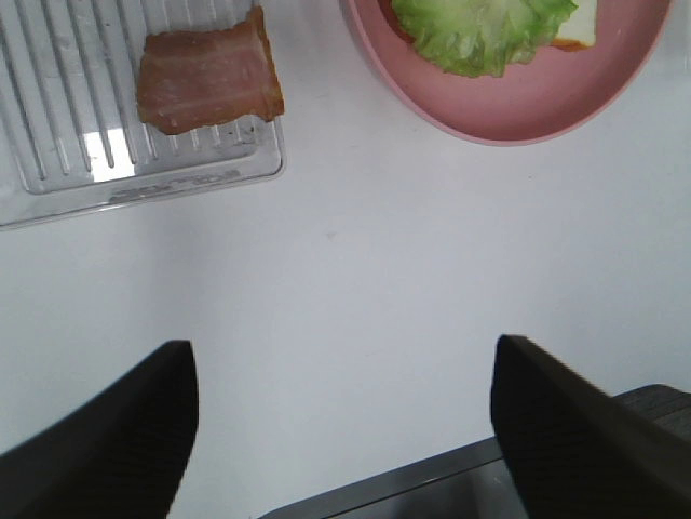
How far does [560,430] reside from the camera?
3.53 inches

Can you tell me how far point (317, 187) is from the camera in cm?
31.2

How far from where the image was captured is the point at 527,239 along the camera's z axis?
362 millimetres

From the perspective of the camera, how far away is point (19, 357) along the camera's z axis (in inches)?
11.24

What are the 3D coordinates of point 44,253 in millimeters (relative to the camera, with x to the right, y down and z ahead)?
(-155, 9, 278)

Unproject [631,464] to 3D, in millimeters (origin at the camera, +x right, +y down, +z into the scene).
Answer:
(38, 30, 70)

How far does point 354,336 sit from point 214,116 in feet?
0.522

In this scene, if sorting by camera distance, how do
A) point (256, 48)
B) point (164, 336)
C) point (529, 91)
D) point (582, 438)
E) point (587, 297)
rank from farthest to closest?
point (587, 297), point (529, 91), point (164, 336), point (256, 48), point (582, 438)

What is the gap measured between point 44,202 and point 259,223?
0.358 feet

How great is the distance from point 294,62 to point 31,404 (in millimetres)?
235

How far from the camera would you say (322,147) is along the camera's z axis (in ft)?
1.010

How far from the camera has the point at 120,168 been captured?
0.279 meters

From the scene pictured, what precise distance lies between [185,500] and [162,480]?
0.266 m

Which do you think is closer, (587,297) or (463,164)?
(463,164)

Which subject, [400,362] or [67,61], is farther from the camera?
[400,362]

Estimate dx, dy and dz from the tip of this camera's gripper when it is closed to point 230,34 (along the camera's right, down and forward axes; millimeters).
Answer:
(-55, -131, 143)

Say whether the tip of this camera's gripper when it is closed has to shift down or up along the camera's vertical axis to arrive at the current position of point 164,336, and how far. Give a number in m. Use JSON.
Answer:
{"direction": "down", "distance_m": 0.026}

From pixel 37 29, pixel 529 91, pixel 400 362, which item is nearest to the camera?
pixel 37 29

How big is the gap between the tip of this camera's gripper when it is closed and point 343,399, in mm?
238

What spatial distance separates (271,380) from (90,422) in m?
0.254

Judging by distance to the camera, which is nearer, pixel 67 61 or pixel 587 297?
pixel 67 61

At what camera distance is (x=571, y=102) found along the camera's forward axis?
1.079 feet

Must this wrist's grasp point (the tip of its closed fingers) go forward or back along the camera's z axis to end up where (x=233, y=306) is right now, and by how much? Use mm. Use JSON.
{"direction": "forward", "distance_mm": 192}

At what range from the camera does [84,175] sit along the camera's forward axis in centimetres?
27.5

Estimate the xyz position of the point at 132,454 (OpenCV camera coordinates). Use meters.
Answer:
(-0.034, 0.035, 0.087)

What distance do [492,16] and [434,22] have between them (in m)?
0.034

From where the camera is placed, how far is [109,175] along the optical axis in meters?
0.279
